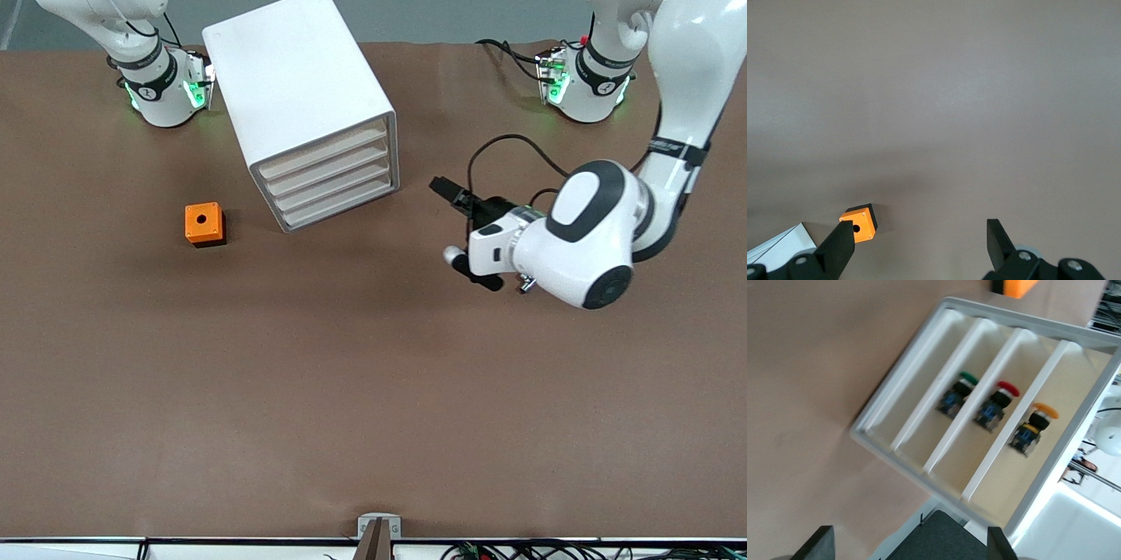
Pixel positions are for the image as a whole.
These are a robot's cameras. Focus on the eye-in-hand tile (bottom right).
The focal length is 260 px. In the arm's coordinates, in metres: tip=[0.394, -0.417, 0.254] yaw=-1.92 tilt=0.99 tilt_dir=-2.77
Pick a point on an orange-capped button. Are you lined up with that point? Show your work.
Orange-capped button: at (1034, 424)
Spot straight below the gripper: (756, 389)
Error right in the image ≈ 0.269 m
Error up in the image ≈ -0.084 m
Image right, in the arm's axes = (cos(yaw), sin(yaw)) = (cos(-1.92), sin(-1.92)) = (-0.342, -0.940)
Image up, in the arm's axes = (-sin(yaw), cos(yaw)) = (0.940, -0.342)
Move = error right × image right + error up × image up = 0.269 × (-0.342, -0.940) + (-0.084) × (0.940, -0.342) = (-0.171, -0.224) m
New position = tip + move = (0.394, -0.417) + (-0.171, -0.224) = (0.223, -0.641) m
Distance to move = √((-0.171)² + (-0.224)²) = 0.282 m
Lined up (within 0.02 m)? 0.282 ≥ 0.02, so no
